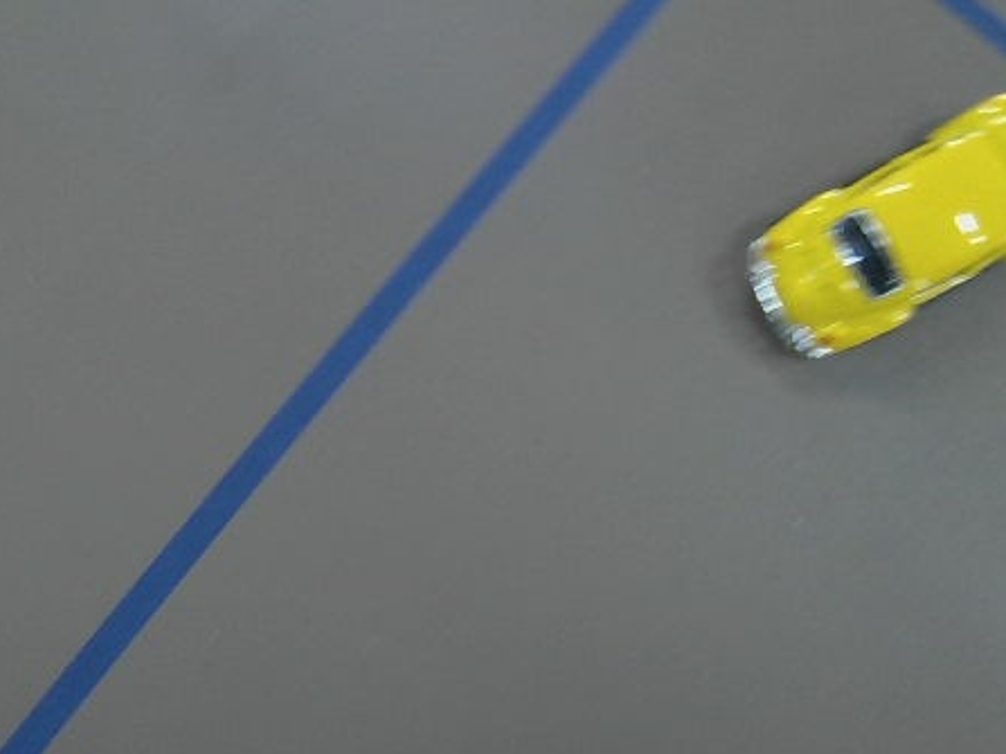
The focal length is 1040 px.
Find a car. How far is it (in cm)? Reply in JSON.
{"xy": [998, 183], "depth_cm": 30.2}
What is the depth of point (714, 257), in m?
0.323
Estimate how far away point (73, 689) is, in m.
0.299
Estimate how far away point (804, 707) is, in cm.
30.8
